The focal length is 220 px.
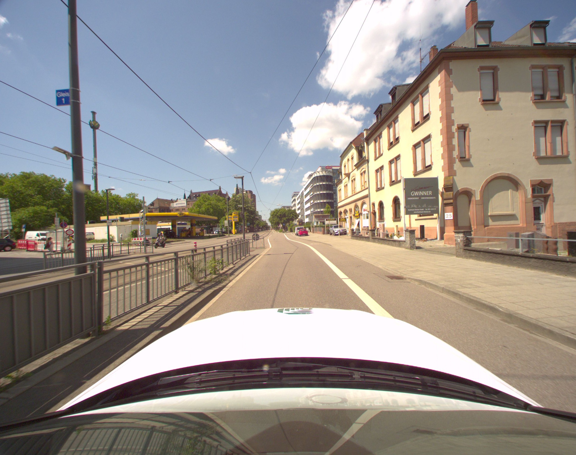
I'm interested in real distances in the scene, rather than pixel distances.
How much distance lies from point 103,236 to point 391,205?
4685cm

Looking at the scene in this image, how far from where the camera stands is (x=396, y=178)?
62.6 ft

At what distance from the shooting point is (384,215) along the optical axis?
2212 centimetres

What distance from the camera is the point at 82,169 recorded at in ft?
9.27

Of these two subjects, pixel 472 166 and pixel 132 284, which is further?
pixel 472 166

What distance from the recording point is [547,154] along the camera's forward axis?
13.1 m

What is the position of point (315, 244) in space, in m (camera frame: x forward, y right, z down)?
(20.24, 2.16, 1.70)

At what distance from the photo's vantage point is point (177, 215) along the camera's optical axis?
148 feet

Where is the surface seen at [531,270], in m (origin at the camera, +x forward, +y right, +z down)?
(5.74, 6.39, 1.16)

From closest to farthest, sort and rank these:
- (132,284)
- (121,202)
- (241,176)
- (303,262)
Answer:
(132,284)
(303,262)
(241,176)
(121,202)

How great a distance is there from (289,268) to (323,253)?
5013 millimetres

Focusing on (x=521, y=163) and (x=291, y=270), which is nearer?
(x=291, y=270)

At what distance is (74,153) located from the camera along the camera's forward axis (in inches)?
109

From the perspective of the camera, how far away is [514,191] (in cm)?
1317

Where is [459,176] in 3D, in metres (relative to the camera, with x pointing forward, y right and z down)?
(12.88, 10.03, -2.94)

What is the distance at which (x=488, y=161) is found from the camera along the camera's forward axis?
12.9 metres

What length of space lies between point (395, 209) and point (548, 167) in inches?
364

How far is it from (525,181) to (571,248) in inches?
343

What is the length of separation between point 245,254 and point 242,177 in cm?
429

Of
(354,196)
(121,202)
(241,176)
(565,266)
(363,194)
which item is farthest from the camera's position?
(121,202)

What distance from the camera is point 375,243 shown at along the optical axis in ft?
53.6

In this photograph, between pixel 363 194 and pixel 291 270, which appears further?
pixel 363 194

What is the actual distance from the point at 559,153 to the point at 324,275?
1769 cm
